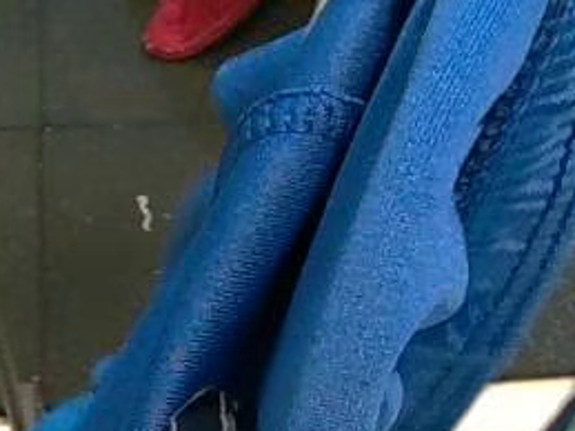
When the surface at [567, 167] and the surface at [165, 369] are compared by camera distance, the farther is the surface at [567, 167].
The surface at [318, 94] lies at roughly 10.3 centimeters from the camera.
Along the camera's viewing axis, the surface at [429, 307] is 9.6 centimeters out.
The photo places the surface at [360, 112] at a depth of 10.2 centimeters.
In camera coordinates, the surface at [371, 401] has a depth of 8.1 centimeters.
